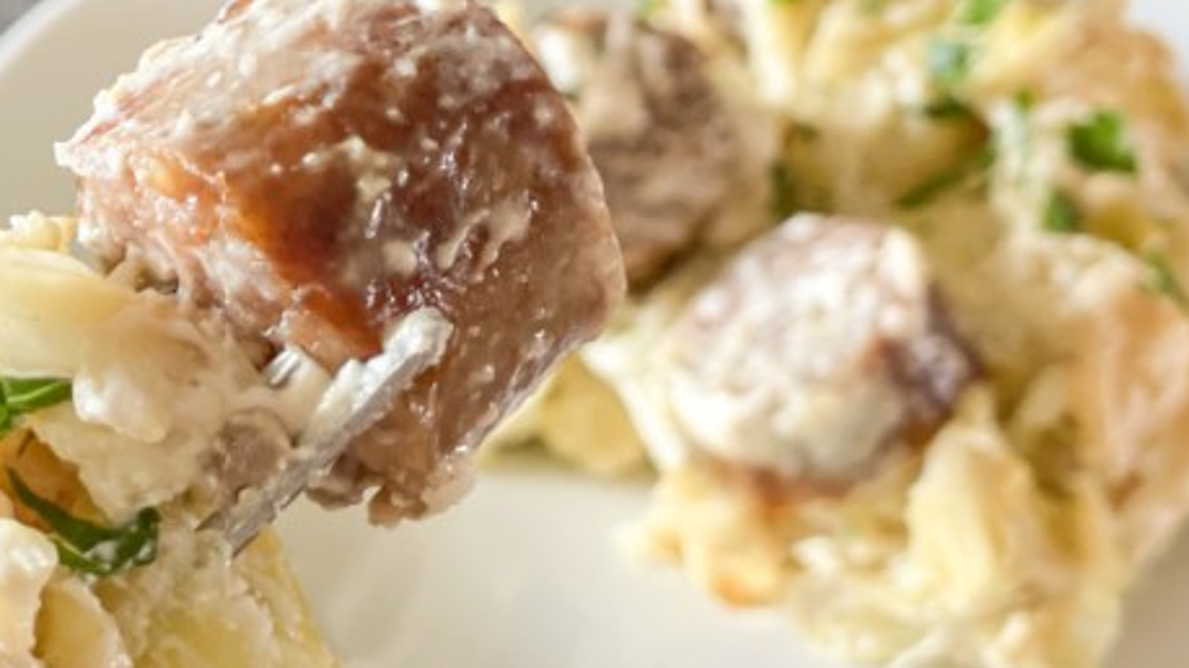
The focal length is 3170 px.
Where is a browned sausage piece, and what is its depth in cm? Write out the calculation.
Position in the image: (363, 190)
Edge pixels: (211, 27), (540, 376)
Size in pixels = √((540 − 211)² + (376 − 27)²) = 480 px
Actual size ≈ 2.9 cm
Depth = focal length × actual size / size in pixels = 3170 × 2.9 / 480 = 19.2 cm
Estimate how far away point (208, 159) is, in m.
0.19
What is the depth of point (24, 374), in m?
0.19
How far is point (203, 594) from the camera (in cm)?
19.5
